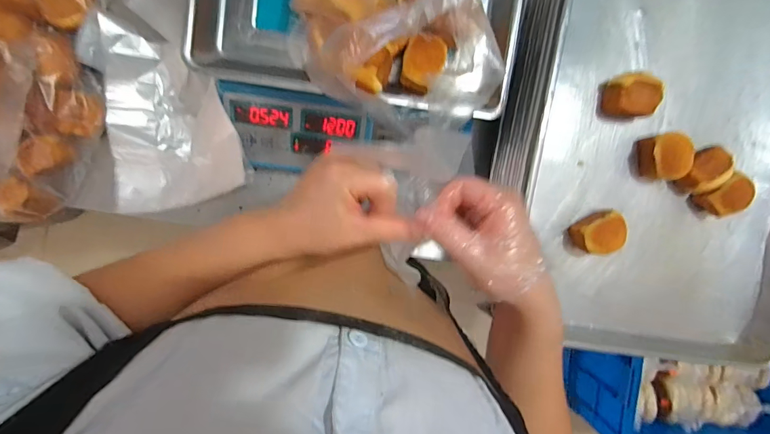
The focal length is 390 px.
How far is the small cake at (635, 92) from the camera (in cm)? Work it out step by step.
Edge pixels: (599, 95), (664, 95)
True size ~ 8.3 cm
Size in the image = 664 - 599 = 65 px
Distance from the camera = focal length * true size / size in the image = 390 * 8.3 / 65 = 49.8 cm
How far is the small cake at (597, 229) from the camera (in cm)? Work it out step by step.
Edge pixels: (566, 231), (627, 231)
True size ~ 7.9 cm
Size in the image = 627 - 566 = 61 px
Distance from the camera = focal length * true size / size in the image = 390 * 7.9 / 61 = 50.5 cm
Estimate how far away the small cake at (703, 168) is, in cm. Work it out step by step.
Edge pixels: (721, 146), (684, 194)
True size ~ 8.0 cm
Size in the image = sqrt((721 - 684)**2 + (194 - 146)**2) = 61 px
Distance from the camera = focal length * true size / size in the image = 390 * 8.0 / 61 = 51.1 cm
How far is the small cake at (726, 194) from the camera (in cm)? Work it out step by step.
Edge pixels: (697, 209), (751, 179)
True size ~ 8.3 cm
Size in the image = sqrt((751 - 697)**2 + (209 - 179)**2) = 62 px
Distance from the camera = focal length * true size / size in the image = 390 * 8.3 / 62 = 52.2 cm
